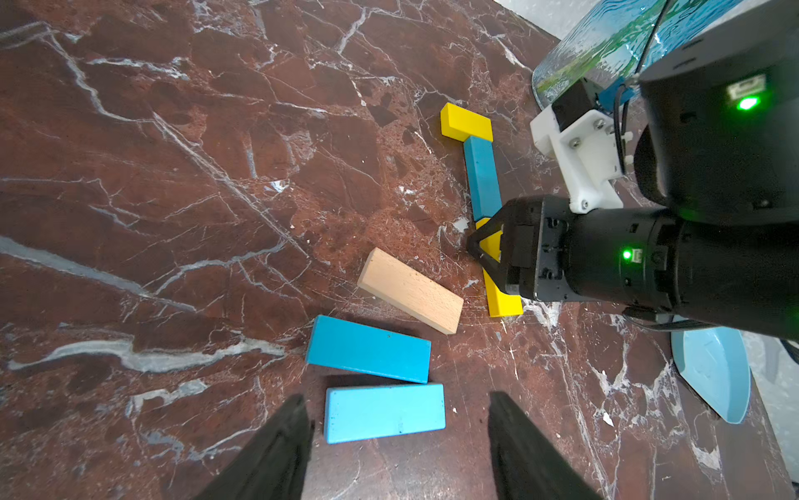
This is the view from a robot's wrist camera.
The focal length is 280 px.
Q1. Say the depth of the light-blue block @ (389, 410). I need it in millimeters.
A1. ~193 mm

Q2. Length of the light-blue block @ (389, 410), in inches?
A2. ~3.4 in

